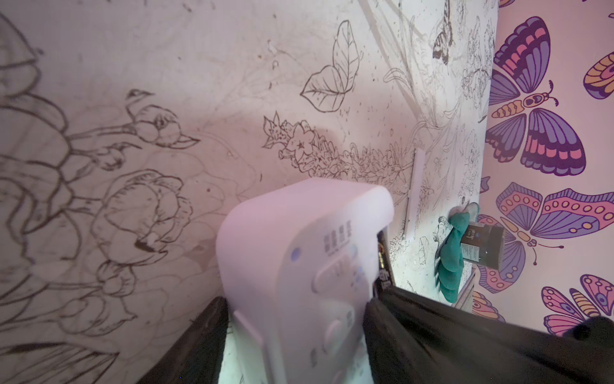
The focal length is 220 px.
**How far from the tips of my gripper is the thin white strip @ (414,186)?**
Distance is 0.207 metres.

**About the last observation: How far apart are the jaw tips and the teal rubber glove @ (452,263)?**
approx 0.328 metres

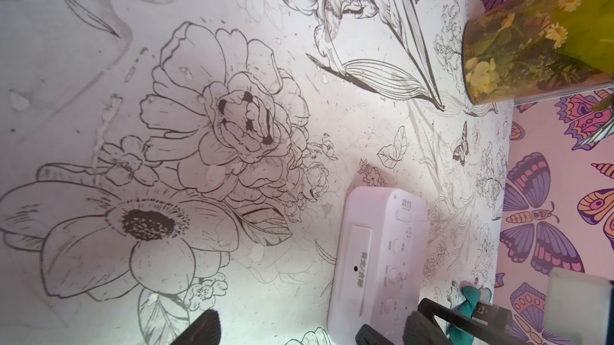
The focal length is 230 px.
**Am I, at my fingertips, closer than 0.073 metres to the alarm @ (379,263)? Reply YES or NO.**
NO

